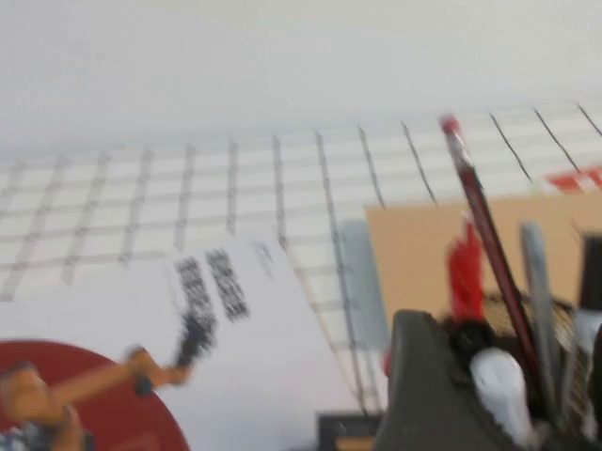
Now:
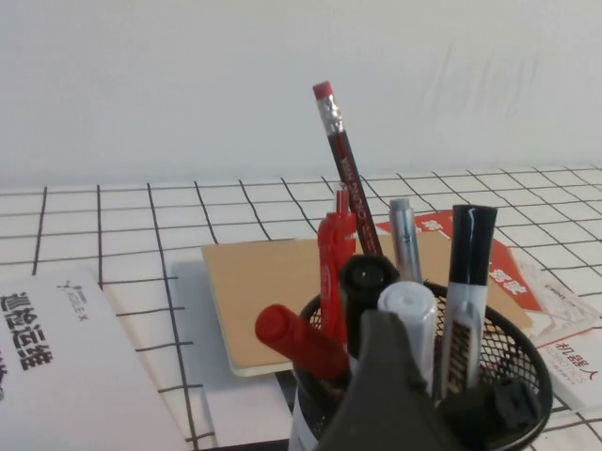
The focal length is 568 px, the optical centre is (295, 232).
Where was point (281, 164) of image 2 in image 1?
[447, 105]
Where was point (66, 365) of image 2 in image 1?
[258, 317]
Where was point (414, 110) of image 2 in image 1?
out of view
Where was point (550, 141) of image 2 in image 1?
out of view
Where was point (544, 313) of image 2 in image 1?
out of view
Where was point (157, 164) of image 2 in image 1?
[325, 117]
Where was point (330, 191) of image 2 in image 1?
[499, 129]
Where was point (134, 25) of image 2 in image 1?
out of view
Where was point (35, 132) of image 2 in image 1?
[221, 99]
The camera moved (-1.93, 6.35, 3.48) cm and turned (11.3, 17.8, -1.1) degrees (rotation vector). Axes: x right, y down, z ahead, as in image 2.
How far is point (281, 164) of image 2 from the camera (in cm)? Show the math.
Same point in image 1: (447, 105)
Lens distortion: small
Without the rotation = (447, 105) rotated by (-11.3, -17.8, 1.1) degrees = (266, 223)
Disparity in y = 223 − 164 = 59 px
Pixels from centre = 223 − 232 = -9 px
Depth = (focal length × move down − pixels from centre × move ahead) ÷ disparity = (568 × 6.35 − (-9) × 3.48) ÷ 59 = (3606.8 − (-31.32)) ÷ 59 = 3638.12 ÷ 59 = 61.7 cm
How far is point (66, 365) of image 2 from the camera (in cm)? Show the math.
Same point in image 1: (258, 317)
Lens distortion: small
Without the rotation = (258, 317) rotated by (-11.3, -17.8, 1.1) degrees = (60, 446)
Disparity in y = 446 − 365 = 81 px
Pixels from centre = 446 − 232 = 214 px
Depth = (focal length × move down − pixels from centre × move ahead) ÷ disparity = (568 × 6.35 − 214 × 3.48) ÷ 81 = (3606.8 − 744.72) ÷ 81 = 2862.08 ÷ 81 = 35.3 cm
